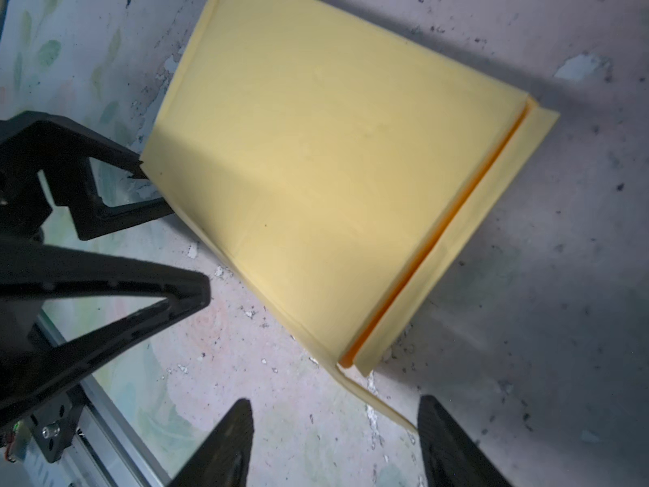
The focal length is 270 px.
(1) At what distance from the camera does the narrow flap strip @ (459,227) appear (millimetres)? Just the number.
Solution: 90
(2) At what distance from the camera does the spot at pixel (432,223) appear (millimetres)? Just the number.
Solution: 92
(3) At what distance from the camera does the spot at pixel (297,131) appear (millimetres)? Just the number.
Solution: 116
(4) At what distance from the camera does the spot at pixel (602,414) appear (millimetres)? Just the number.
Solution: 101
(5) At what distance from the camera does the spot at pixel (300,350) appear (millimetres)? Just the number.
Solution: 157
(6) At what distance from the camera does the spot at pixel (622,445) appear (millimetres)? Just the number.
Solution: 98
